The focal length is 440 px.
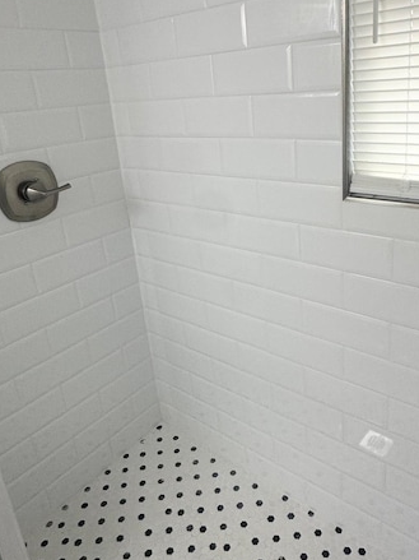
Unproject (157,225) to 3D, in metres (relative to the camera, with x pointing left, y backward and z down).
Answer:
(0.18, -1.58, -0.21)

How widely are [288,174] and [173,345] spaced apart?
0.91m

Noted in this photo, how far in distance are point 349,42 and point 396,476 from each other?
1.16 m

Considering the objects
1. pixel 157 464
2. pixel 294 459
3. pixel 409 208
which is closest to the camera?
pixel 409 208

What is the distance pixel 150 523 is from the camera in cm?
165

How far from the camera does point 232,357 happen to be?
159 cm

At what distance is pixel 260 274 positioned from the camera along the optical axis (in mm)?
1344

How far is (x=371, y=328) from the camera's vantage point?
1148 mm

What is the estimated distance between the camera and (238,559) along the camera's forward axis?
1.49 meters

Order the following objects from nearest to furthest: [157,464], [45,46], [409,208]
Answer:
[409,208], [45,46], [157,464]

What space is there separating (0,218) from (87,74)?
53 cm

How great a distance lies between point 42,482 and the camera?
1.69 meters

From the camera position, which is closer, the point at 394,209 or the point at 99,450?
the point at 394,209

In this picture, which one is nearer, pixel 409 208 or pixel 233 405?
pixel 409 208

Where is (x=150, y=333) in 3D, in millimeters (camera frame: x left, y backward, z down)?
(224, -1857, 196)

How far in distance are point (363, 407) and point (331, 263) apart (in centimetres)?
43

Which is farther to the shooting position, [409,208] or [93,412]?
[93,412]

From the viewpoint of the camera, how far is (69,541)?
5.41ft

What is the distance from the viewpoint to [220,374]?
5.45 feet

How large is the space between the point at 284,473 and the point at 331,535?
23cm

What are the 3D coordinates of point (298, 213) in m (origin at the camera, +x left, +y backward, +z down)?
(-0.25, -1.16, -0.19)

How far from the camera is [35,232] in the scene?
142 cm

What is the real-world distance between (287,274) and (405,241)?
37 cm
